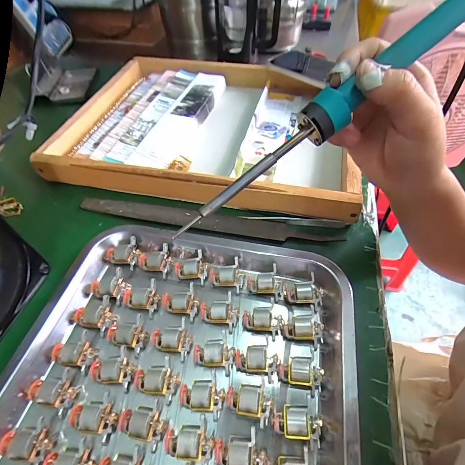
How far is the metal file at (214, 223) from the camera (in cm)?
31.7
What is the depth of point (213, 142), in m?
0.40
